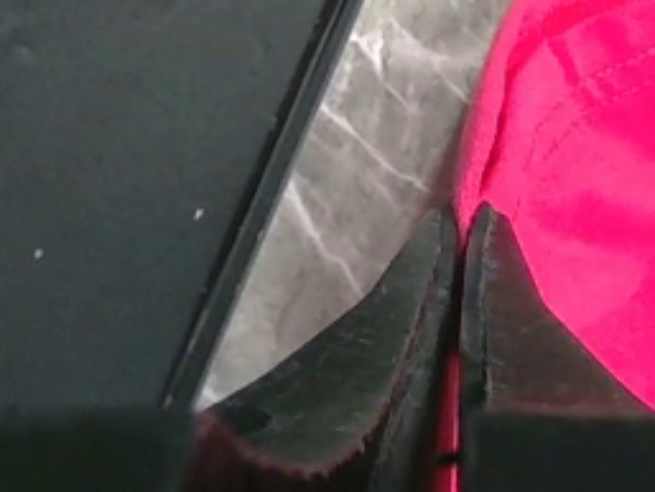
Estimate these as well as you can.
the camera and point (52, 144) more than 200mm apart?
Yes
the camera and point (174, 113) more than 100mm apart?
Yes
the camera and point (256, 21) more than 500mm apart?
No
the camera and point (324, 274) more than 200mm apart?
Yes
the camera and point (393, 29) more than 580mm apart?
No
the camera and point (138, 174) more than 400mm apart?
No
